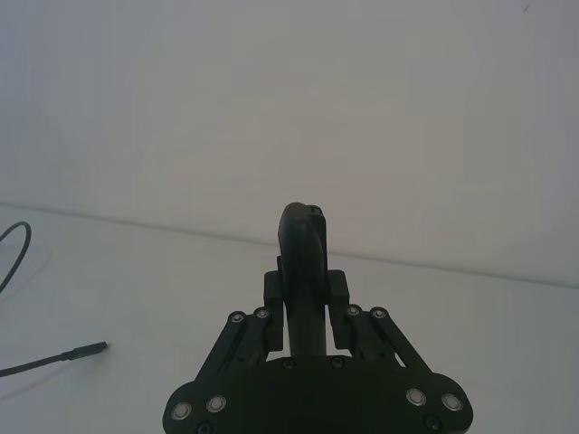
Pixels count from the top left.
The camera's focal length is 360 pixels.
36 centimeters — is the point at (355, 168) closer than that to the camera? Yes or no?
no

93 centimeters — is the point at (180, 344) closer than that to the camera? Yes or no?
yes

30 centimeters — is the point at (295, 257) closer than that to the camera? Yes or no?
yes

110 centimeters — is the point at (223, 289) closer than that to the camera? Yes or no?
yes

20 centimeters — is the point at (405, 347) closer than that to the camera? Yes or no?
yes

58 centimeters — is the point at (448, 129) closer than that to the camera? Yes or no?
yes

